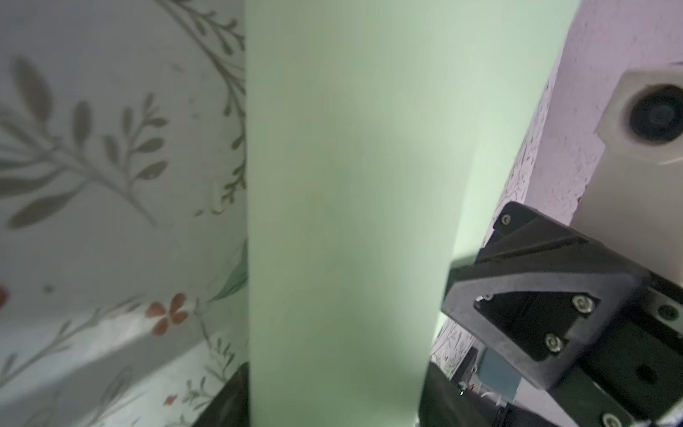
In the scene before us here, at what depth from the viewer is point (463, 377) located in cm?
45.9

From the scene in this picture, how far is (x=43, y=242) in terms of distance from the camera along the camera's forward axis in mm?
65

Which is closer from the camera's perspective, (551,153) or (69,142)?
(69,142)

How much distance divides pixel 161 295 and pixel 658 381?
0.188m

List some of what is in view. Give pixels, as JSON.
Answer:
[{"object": "paper", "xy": [354, 184]}]

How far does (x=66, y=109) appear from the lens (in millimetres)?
63

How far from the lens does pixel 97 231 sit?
0.237 feet

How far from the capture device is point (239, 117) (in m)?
0.092

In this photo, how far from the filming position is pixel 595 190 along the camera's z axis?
0.148 meters

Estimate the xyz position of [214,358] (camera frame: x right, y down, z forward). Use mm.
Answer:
(-48, 52, 109)

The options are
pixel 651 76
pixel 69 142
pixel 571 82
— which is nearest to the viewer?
pixel 69 142

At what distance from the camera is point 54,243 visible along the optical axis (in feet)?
0.219

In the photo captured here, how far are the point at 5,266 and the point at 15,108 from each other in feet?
0.105

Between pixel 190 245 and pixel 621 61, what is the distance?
26.42 inches

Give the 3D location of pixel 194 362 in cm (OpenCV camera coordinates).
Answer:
(-5.3, 5.0, 10.2)

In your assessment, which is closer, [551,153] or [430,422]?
[430,422]

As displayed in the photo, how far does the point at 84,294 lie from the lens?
0.241 ft

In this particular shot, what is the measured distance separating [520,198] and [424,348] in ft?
1.725
